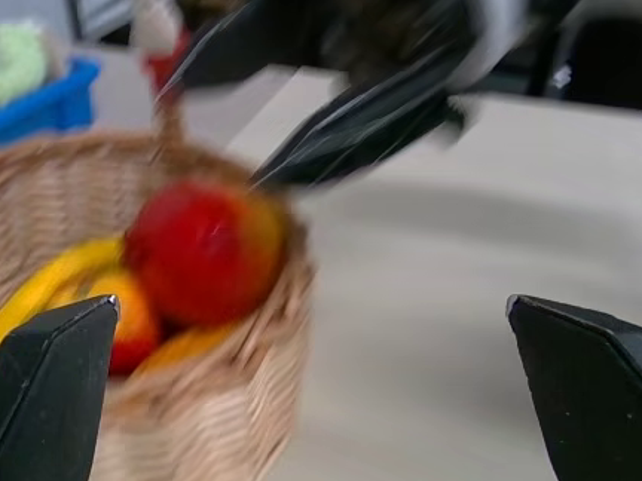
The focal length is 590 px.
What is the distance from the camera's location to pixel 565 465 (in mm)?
88

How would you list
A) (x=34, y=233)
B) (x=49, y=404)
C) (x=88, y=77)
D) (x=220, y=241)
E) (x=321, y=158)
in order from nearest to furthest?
(x=49, y=404) → (x=321, y=158) → (x=220, y=241) → (x=34, y=233) → (x=88, y=77)

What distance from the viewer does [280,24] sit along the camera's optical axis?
0.23 meters

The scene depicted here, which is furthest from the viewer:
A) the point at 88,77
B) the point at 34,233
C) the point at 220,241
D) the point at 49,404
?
the point at 88,77

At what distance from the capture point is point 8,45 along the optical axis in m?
0.49

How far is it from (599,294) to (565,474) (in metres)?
0.33

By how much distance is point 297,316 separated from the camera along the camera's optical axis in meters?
0.23

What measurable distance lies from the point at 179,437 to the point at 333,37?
0.525ft

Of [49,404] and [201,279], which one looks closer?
[49,404]

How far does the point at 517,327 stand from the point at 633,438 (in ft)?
0.11

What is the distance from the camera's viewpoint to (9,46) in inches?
19.45

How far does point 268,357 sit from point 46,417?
15.2cm

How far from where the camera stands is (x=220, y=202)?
25.0 cm

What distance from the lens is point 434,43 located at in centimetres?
18.6

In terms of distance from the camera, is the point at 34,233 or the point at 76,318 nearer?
the point at 76,318

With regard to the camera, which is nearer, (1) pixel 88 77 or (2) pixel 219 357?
(2) pixel 219 357

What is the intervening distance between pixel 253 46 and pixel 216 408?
0.458 feet

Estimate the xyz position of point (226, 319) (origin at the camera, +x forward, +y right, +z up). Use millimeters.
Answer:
(253, -42, -35)

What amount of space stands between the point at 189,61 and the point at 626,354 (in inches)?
7.48

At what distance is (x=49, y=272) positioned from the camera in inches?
11.64

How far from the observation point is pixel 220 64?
22.8cm

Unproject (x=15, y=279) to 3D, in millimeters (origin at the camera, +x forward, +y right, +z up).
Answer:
(317, -173, -22)

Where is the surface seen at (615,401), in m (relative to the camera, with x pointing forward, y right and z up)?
(0.076, 0.038, -0.021)
